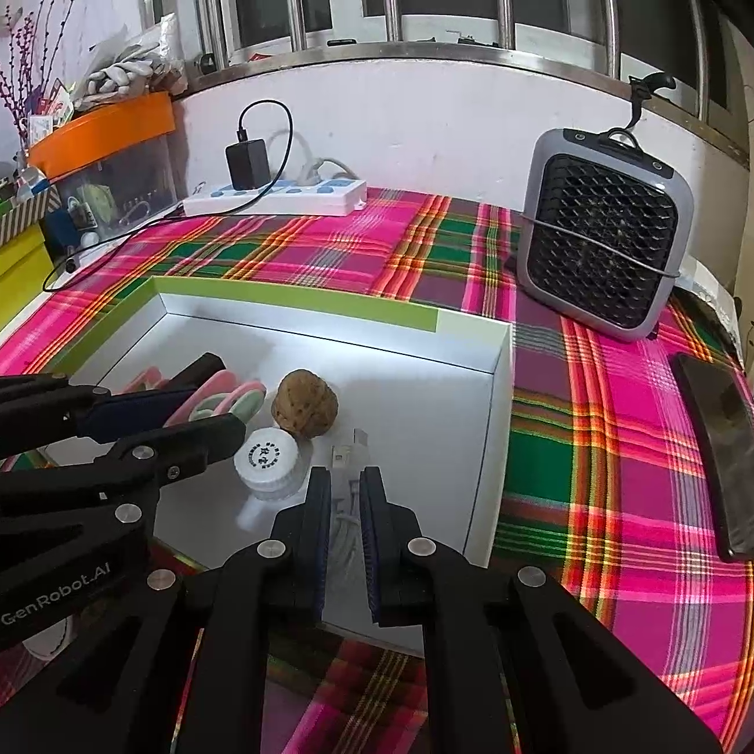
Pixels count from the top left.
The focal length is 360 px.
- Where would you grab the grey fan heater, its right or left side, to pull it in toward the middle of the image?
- left
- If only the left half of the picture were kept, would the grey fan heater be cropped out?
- yes
